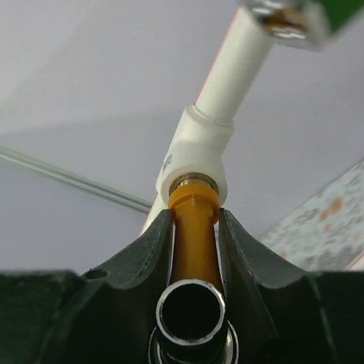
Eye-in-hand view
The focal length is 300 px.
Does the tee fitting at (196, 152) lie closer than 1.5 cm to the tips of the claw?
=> no
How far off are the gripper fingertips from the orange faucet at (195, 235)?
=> 3.1 cm
